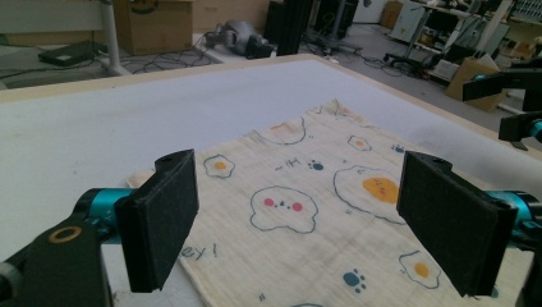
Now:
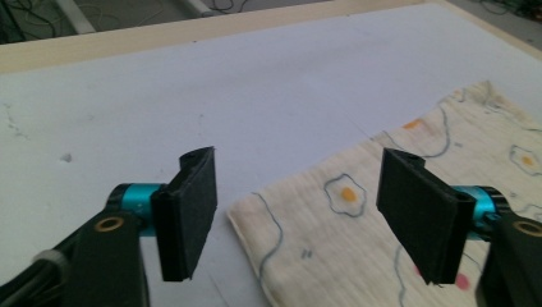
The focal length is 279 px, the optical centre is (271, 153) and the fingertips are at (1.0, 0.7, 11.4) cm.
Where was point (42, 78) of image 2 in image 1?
out of view
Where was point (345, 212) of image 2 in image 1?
[217, 175]
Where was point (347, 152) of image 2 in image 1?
[224, 143]
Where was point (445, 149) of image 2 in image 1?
[301, 139]
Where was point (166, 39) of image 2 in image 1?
[89, 88]
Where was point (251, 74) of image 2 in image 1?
[157, 105]
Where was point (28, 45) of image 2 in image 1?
out of view
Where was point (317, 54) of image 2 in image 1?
[212, 91]
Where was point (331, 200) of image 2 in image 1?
[207, 169]
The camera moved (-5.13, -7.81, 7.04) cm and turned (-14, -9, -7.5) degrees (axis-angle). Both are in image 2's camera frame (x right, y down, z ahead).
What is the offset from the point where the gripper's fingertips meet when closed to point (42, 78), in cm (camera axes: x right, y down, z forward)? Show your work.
In image 1: out of view, so can't triangulate
Depth: about 19.6 cm
Right of the camera: about -16.3 cm
Down from the camera: about -5.3 cm
From the fingertips = (right, down, depth) - fingertips = (-16.3, -5.3, 19.6) - (1.0, 0.7, 11.4) = (-17.3, -6.0, 8.2) cm
Between the fingers? no
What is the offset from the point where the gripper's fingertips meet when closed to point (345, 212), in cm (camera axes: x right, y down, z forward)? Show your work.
In image 1: (217, 175)
Lens distortion: small
Corrected for the turn = (217, 175) rotated by (14, 9, 7.5) degrees = (263, 102)
Shift in y = 102 - 212 = -110 px
Pixels from centre = 102 - 153 = -51 px
Depth = (focal length * move down - pixels from centre * move ahead) / shift = (279 * (-7.81) - (-51) * 7.04) / (-110) = (-2178.99 - (-359.04)) / (-110) = -1819.95 / (-110) = 16.5 cm
Right of the camera = (x - centre x) * depth / focal length = (345 - 271) * 16.5 / 279 = 4.4 cm
Down from the camera = (y - centre y) * depth / focal length = (212 - 153) * 16.5 / 279 = 3.5 cm
From the fingertips = (right, down, depth) - fingertips = (4.4, 3.5, 16.5) - (1.0, 0.7, 11.4) = (3.4, 2.8, 5.1) cm
Between the fingers? no
